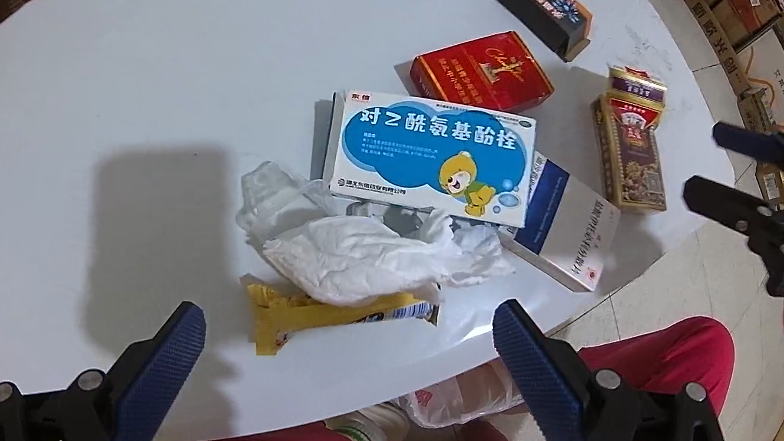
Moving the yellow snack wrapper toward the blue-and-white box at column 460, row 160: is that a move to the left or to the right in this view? right
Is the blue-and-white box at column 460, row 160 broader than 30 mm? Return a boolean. true
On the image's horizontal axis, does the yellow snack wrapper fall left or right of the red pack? left
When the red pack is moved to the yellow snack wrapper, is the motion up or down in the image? down
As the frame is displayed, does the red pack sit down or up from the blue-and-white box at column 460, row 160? up
